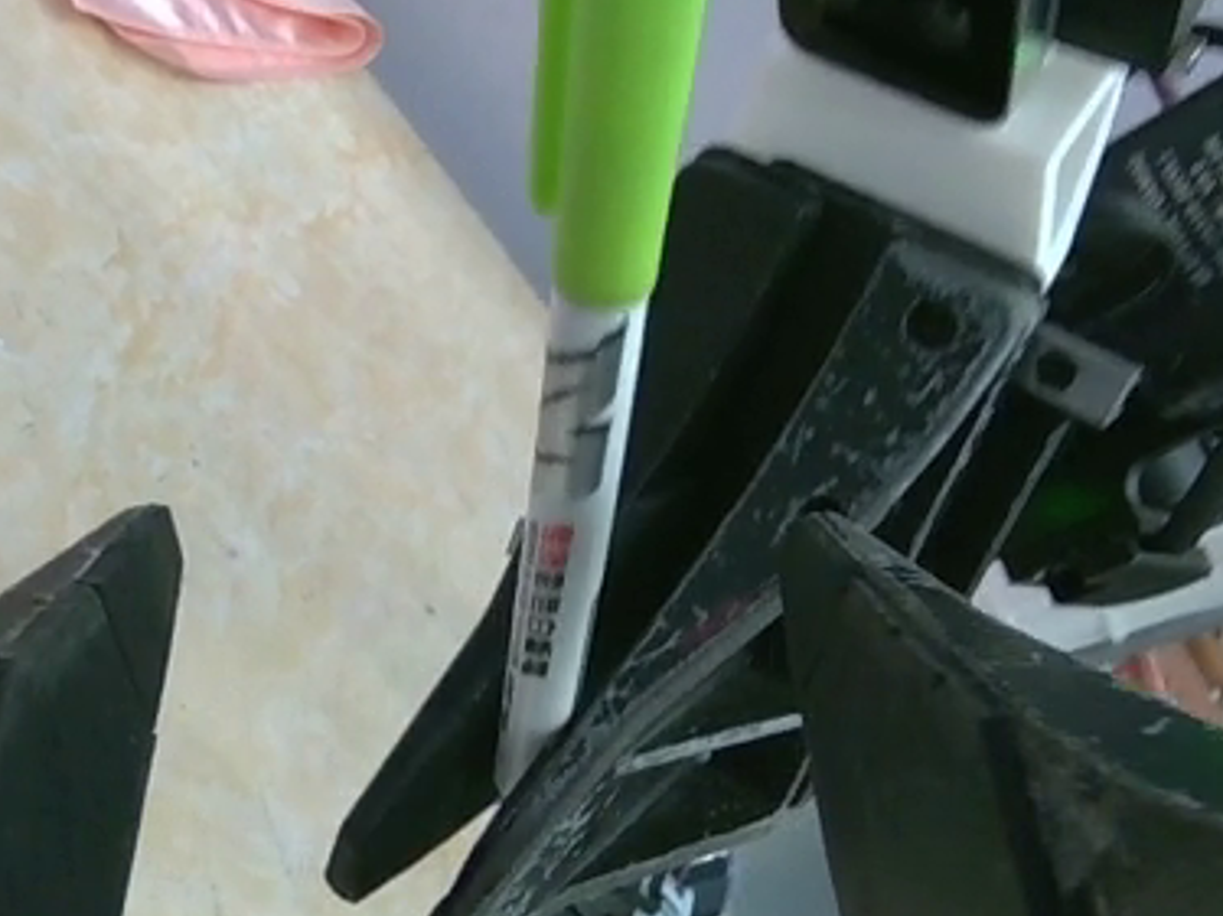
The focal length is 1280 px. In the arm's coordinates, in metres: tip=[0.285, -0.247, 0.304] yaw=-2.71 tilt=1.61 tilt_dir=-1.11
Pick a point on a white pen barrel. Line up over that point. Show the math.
White pen barrel: pixel (595, 343)
Where the gripper would land: (484, 544)
Offset right in the picture ≈ -0.015 m (measured parallel to the ground, though from here the point appears right of the landing spot)
Offset up in the picture ≈ 0.001 m
Picture right, in the arm's axes = (cos(yaw), sin(yaw)) = (cos(-2.71), sin(-2.71)) = (-0.908, -0.418)
Picture up, in the arm's axes = (-sin(yaw), cos(yaw)) = (0.418, -0.908)
Move = offset right × picture right + offset up × picture up = -0.015 × (-0.908, -0.418) + 0.001 × (0.418, -0.908) = (0.014, 0.005) m
Target = tip + move = (0.285, -0.247) + (0.014, 0.005) = (0.299, -0.242) m
Length of the move = √(0.014² + 0.005²) = 0.015 m
Lined up before moving (within 0.02 m)? 0.015 < 0.02, so yes
